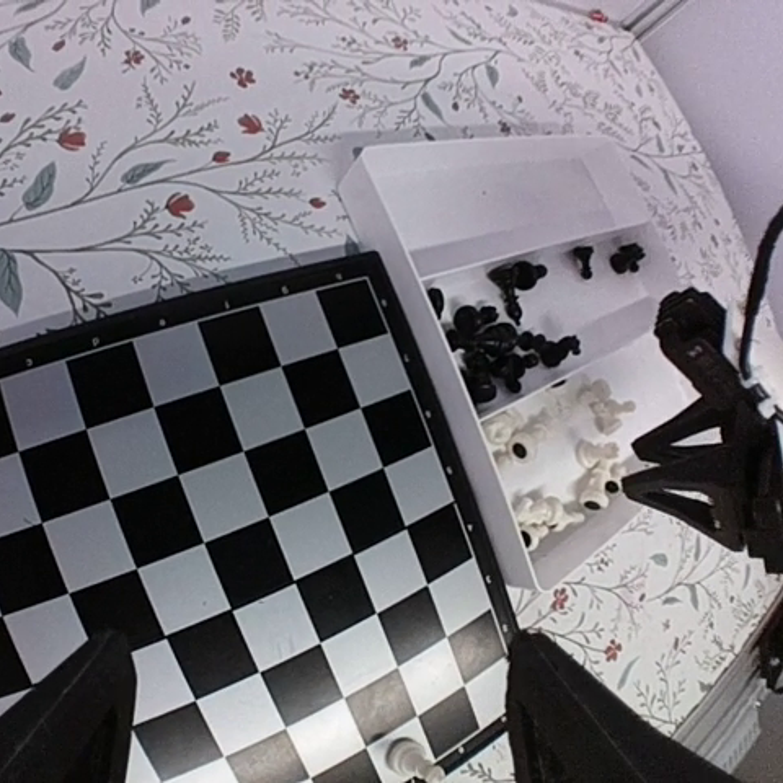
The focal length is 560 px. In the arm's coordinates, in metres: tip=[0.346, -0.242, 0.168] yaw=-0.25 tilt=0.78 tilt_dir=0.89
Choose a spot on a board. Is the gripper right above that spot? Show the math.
Board: at (178, 475)
Going straight down, the gripper lands at: (191, 584)
Gap right in the picture: about -0.007 m
Gap up in the picture: about 0.048 m
Picture right, in the arm's axes = (cos(yaw), sin(yaw)) = (cos(-0.25), sin(-0.25)) = (0.969, -0.247)
Picture up, in the arm's axes = (-sin(yaw), cos(yaw)) = (0.247, 0.969)
Move = gap right * picture right + gap up * picture up = -0.007 * (0.969, -0.247) + 0.048 * (0.247, 0.969) = (0.005, 0.048) m
Goal = tip + move = (0.346, -0.242) + (0.005, 0.048) = (0.351, -0.194) m
Length of the move = sqrt(0.005^2 + 0.048^2) = 0.048 m
Lined up (within 0.02 m)? 0.048 >= 0.02, so no
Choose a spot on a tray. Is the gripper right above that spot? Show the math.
Tray: at (454, 172)
Going straight down, the gripper lands at: (191, 584)
Gap right in the picture: about 0.163 m
Gap up in the picture: about 0.256 m
Picture right, in the arm's axes = (cos(yaw), sin(yaw)) = (cos(-0.25), sin(-0.25)) = (0.969, -0.247)
Picture up, in the arm's axes = (-sin(yaw), cos(yaw)) = (0.247, 0.969)
Move = gap right * picture right + gap up * picture up = 0.163 * (0.969, -0.247) + 0.256 * (0.247, 0.969) = (0.221, 0.208) m
Goal = tip + move = (0.346, -0.242) + (0.221, 0.208) = (0.567, -0.034) m
Length of the move = sqrt(0.221^2 + 0.208^2) = 0.303 m
Lined up (within 0.02 m)? 0.303 >= 0.02, so no
